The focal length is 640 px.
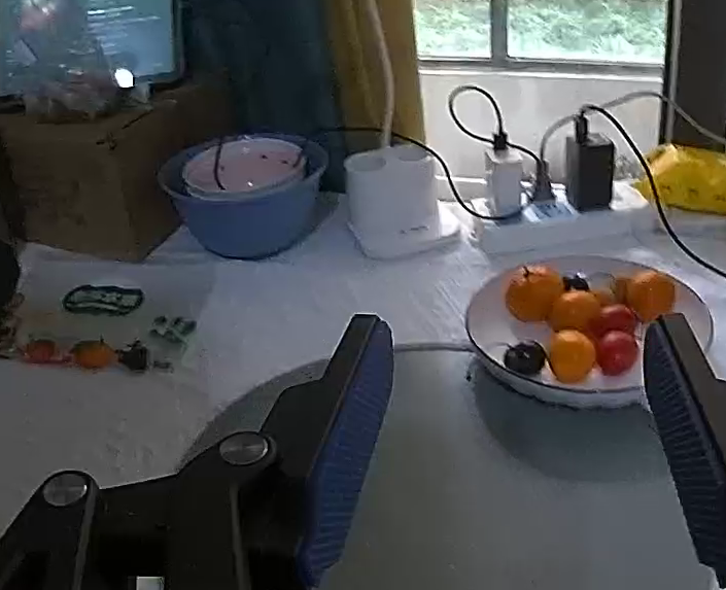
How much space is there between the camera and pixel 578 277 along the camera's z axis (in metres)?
0.480

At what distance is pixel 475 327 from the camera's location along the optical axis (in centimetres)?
44.7

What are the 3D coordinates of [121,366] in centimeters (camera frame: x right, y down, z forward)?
(-19.6, 6.3, 48.4)

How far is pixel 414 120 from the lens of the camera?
630 mm

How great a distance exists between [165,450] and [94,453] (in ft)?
0.178

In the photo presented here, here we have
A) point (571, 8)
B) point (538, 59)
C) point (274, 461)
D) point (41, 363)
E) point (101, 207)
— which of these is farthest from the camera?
point (538, 59)

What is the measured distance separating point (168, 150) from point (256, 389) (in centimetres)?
29.8

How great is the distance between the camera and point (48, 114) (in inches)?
23.26

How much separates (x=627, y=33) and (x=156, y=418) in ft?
6.401

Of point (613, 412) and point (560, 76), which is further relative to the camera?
point (560, 76)

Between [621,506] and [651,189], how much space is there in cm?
35.5

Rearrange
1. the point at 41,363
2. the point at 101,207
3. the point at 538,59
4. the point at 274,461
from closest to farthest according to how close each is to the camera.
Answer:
1. the point at 274,461
2. the point at 41,363
3. the point at 101,207
4. the point at 538,59

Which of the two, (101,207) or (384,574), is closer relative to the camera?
(384,574)

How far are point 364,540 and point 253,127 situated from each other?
0.537 m

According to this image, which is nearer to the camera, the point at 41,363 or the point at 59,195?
the point at 41,363

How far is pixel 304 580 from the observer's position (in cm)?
7.9

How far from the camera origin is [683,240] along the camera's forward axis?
55.0cm

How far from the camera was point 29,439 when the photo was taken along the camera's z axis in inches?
16.40

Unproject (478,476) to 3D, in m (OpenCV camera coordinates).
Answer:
(0.063, 0.109, 0.364)

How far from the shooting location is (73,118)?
0.585 m

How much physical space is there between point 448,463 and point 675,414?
0.292 meters

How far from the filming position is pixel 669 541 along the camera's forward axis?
297 mm

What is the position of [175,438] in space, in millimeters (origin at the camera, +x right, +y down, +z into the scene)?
(-131, 101, 419)
